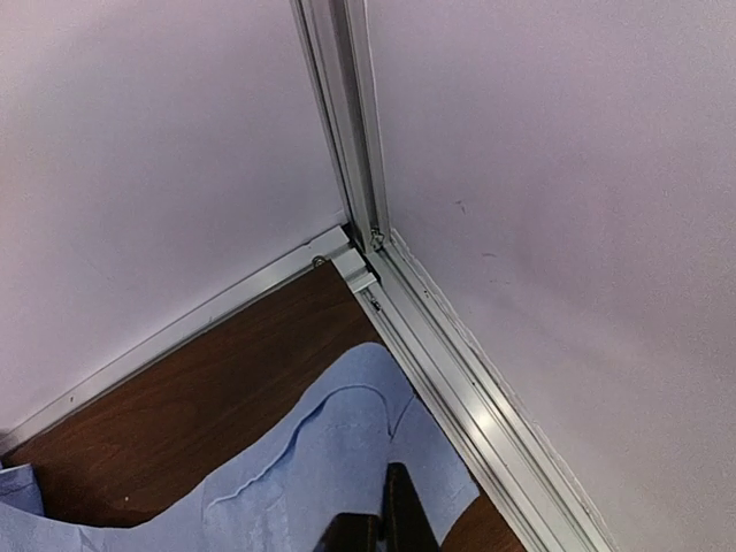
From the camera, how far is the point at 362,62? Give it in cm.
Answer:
It's about 20.6 cm away.
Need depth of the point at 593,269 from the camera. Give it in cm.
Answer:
Maybe 13.6 cm.
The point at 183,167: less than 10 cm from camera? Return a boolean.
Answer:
False
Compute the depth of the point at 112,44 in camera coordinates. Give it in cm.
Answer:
I'd estimate 14.1 cm.
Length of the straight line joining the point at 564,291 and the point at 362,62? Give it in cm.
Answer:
approx 16.7 cm
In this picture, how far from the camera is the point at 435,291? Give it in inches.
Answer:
About 13.5 in.
